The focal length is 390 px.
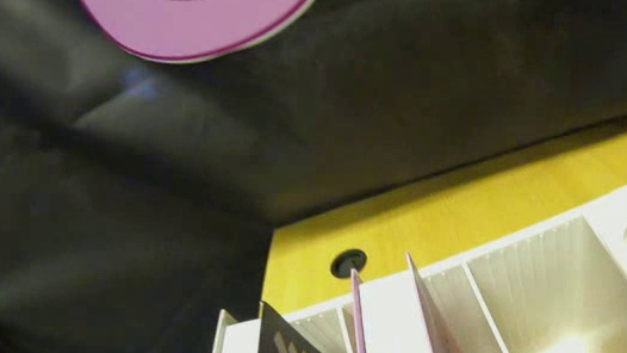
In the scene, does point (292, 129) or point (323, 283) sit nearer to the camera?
point (292, 129)

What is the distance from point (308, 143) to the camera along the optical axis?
45.8cm

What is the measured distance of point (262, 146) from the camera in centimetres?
45.7

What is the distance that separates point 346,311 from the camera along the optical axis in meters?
0.20

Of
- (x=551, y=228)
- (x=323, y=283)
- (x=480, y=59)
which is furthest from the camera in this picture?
(x=323, y=283)

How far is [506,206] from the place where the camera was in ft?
1.49

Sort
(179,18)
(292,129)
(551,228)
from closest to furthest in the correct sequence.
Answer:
(551,228) < (179,18) < (292,129)

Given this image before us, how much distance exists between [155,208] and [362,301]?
41.3 centimetres

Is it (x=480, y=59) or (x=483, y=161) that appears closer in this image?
(x=480, y=59)

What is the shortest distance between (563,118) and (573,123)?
0.02 metres

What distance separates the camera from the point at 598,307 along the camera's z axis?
0.19 meters

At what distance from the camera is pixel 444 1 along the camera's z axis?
0.32m

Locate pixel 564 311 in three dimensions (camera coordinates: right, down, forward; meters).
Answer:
(0.187, 0.119, 0.228)

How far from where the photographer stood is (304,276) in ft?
1.73

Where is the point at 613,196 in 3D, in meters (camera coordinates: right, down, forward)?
(0.171, 0.010, 0.171)

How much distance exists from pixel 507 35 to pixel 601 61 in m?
0.15

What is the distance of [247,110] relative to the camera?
1.365ft

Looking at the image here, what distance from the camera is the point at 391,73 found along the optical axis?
1.260 feet

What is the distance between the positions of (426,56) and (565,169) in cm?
28.0

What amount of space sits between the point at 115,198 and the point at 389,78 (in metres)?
0.38

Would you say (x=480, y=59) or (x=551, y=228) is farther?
(x=480, y=59)

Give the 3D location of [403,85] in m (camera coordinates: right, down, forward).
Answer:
(0.092, -0.113, 0.396)

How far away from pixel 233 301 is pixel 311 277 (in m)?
0.15
